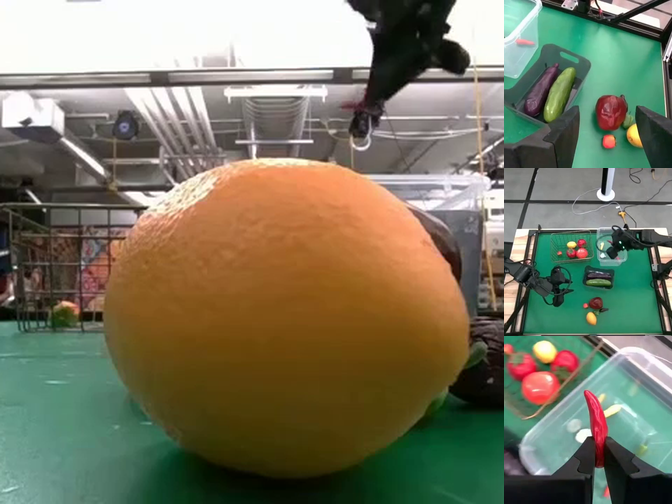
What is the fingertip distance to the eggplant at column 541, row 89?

29.6 cm

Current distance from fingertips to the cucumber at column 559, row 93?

27.2 cm

